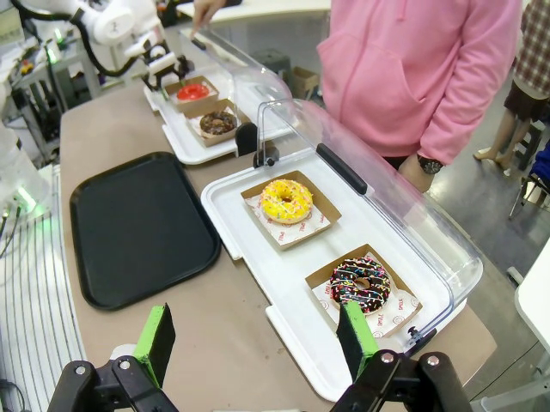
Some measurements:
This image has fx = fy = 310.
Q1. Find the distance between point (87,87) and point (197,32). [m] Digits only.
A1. 1.83

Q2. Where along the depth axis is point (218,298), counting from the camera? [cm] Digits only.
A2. 47

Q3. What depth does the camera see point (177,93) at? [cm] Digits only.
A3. 82

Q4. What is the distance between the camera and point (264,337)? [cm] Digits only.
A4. 43

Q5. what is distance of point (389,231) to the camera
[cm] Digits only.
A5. 55

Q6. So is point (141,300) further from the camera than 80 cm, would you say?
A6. no

